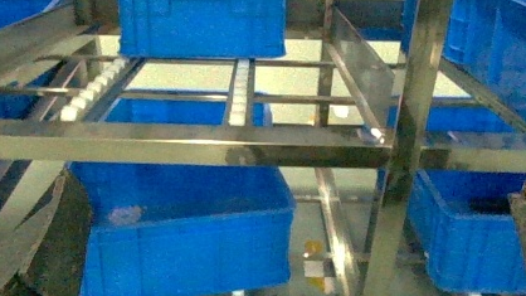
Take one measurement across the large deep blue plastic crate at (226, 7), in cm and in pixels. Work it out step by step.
Physical span ≈ 30.0 cm
Edge pixels: (120, 7), (285, 7)
Span in the image = 285 − 120 = 165 px
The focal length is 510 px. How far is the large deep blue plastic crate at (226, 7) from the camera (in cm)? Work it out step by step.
Depth = focal length × physical span ÷ span in the image = 510 × 30.0 ÷ 165 = 92.7 cm
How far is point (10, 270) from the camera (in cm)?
7.3
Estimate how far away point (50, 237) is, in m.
0.08
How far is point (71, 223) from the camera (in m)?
0.09
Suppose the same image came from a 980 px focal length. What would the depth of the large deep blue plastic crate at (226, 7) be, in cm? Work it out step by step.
Depth = focal length × physical span ÷ span in the image = 980 × 30.0 ÷ 165 = 178.2 cm
